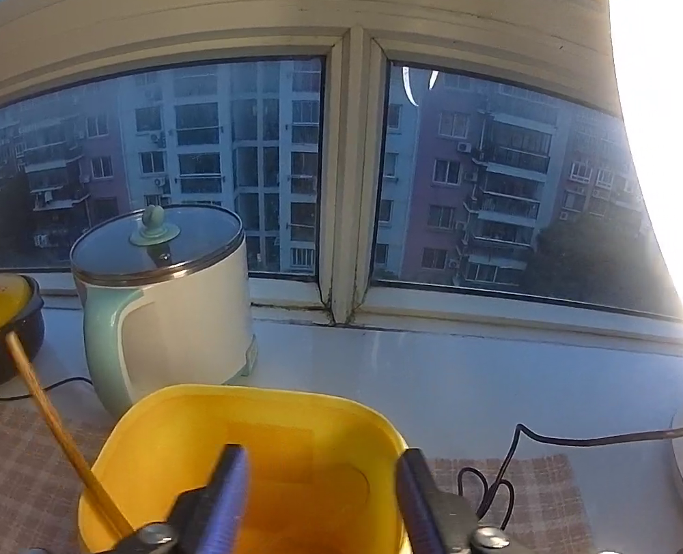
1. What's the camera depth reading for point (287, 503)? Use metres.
0.235 m
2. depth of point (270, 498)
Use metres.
0.235 m
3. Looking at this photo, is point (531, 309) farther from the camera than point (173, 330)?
yes
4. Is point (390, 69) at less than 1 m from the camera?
yes
